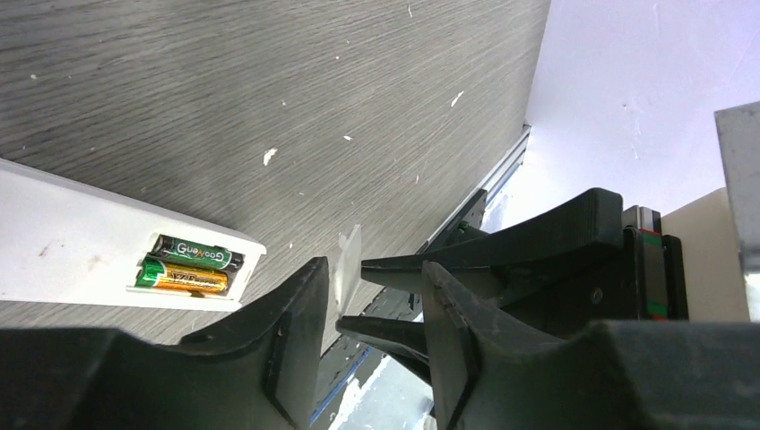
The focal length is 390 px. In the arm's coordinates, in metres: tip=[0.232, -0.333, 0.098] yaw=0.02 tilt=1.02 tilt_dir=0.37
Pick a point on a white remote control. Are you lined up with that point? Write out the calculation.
White remote control: at (63, 246)
Going straight down, the gripper lands at: (230, 203)
Gap right in the picture ~ -0.071 m
Gap up in the picture ~ 0.027 m (as if seen from straight overhead; perspective puts the point's pixel below the landing spot)
Picture right, in the arm's axes = (cos(yaw), sin(yaw)) = (cos(0.02), sin(0.02)) = (1.000, 0.020)
Picture up, in the arm's axes = (-sin(yaw), cos(yaw)) = (-0.020, 1.000)
Move = gap right * picture right + gap up * picture up = -0.071 * (1.000, 0.020) + 0.027 * (-0.020, 1.000) = (-0.072, 0.026) m
New position = tip + move = (0.232, -0.333) + (-0.072, 0.026) = (0.160, -0.307) m
Length of the move = sqrt((-0.072)**2 + 0.026**2) = 0.077 m
Lined up (within 0.02 m)? 0.077 >= 0.02, so no
